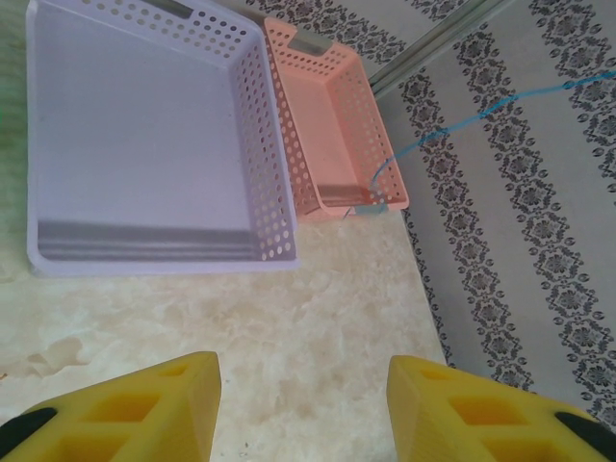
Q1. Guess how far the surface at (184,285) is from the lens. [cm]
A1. It's roughly 41.4 cm from the lens.

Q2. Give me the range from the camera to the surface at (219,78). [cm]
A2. Depth: 53.7 cm.

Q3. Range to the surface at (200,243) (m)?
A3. 0.440 m or so.

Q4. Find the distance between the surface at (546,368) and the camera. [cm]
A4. Roughly 63.2 cm from the viewpoint.

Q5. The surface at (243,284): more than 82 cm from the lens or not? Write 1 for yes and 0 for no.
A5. 0

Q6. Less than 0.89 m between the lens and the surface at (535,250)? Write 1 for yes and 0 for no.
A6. 1

